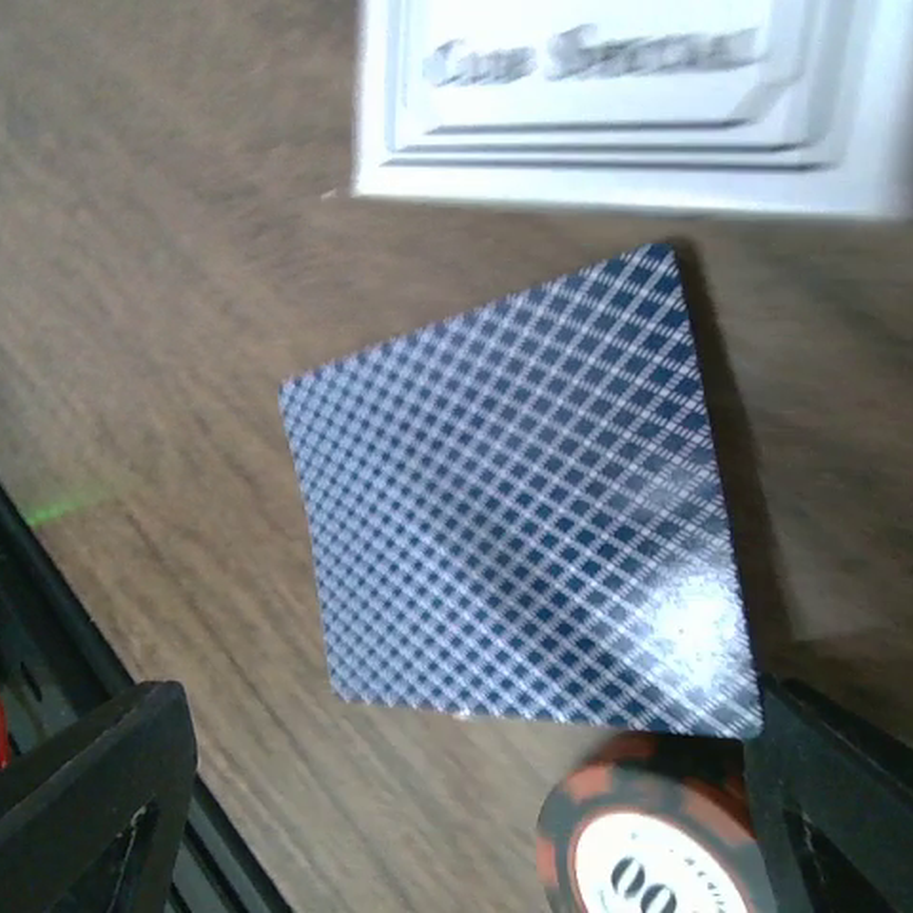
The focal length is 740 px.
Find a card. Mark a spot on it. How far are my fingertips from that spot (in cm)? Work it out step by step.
Where the fingertips would meet: pixel (468, 724), depth ≈ 9.5 cm
Card: pixel (518, 495), depth ≈ 11.1 cm
Forward = object depth - fingertip depth = 11.1 - 9.5 = 1.6 cm
Right of the fingertips ≈ 0.8 cm
Down from the fingertips ≈ -2.9 cm
Total distance = √(forward² + right² + down²) = √(1.6² + 0.8² + (-2.9)²) = 3.4 cm
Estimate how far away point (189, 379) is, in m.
0.165
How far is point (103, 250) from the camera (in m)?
0.177
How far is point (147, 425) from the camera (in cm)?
18.0
